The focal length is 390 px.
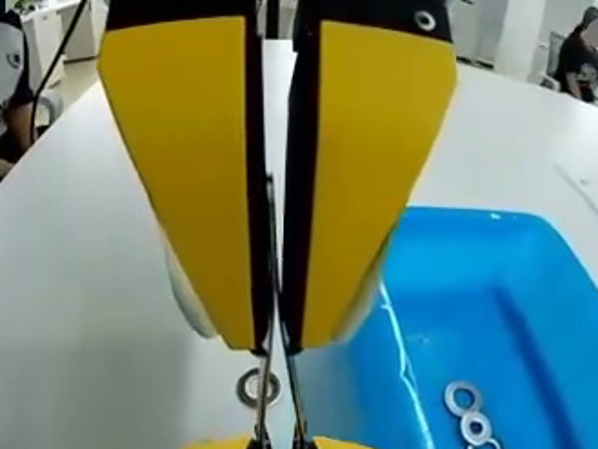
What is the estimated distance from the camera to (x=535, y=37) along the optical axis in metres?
3.067

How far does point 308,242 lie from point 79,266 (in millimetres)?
194

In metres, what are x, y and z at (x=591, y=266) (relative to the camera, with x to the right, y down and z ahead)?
(0.233, 0.026, 0.240)

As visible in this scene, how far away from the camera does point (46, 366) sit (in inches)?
5.65

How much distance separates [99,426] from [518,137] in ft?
1.684

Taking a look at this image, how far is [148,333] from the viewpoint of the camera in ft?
0.548

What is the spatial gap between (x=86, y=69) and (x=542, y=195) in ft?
12.936

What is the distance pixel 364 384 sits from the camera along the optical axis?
0.145m

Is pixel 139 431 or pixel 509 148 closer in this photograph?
pixel 139 431

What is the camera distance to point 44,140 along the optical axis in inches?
12.84

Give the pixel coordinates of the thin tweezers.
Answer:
[264, 388]

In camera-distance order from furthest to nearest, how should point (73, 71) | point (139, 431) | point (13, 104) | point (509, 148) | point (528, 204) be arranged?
point (73, 71) → point (13, 104) → point (509, 148) → point (528, 204) → point (139, 431)

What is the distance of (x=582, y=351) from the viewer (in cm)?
14.0

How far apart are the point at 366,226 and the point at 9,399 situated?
0.580 ft

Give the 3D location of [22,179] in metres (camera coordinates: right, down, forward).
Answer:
(-0.236, -0.046, 0.269)

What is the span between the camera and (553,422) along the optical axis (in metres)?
0.137

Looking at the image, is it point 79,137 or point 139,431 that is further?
point 79,137

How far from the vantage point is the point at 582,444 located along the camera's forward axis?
0.122m
